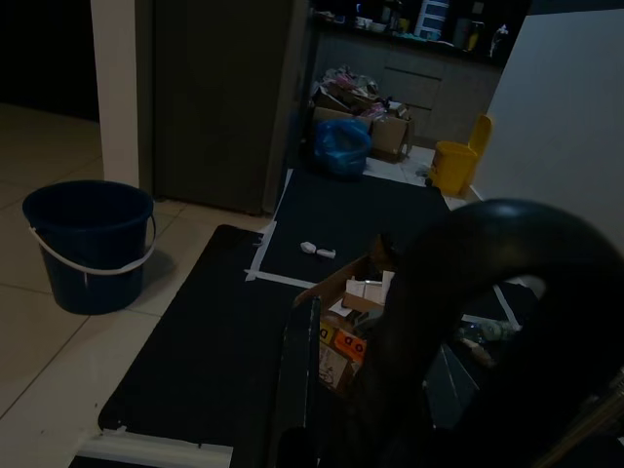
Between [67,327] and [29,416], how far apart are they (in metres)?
0.248

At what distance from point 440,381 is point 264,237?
58.77 inches

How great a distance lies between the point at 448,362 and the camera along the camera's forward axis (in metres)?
0.083

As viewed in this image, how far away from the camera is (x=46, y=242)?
0.902 m

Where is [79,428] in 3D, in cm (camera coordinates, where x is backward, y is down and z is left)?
(-78.0, 38.8, 46.5)

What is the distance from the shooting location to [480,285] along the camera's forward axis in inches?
1.70

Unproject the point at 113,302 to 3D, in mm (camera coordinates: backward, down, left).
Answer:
(-1047, 187, 534)

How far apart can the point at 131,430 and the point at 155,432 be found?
0.156ft

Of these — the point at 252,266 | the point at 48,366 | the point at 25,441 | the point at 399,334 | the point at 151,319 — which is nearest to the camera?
the point at 399,334

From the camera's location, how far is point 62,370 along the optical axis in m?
0.884

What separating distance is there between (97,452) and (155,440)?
0.100 metres

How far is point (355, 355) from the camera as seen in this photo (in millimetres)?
915

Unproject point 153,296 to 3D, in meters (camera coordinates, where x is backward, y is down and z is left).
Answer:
(-1.142, 0.186, 0.466)

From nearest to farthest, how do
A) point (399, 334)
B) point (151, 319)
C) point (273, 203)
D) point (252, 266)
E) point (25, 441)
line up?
1. point (399, 334)
2. point (25, 441)
3. point (151, 319)
4. point (252, 266)
5. point (273, 203)

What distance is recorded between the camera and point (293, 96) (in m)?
1.465

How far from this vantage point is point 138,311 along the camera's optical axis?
3.549 feet

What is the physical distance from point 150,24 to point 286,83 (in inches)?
19.35

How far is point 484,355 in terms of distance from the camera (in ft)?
3.853

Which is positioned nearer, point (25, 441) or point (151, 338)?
point (25, 441)

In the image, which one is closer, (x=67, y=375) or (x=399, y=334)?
(x=399, y=334)

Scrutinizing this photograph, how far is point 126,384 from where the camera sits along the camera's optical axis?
0.879 metres

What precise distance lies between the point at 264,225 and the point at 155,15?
842mm

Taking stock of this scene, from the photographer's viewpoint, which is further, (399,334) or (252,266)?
(252,266)
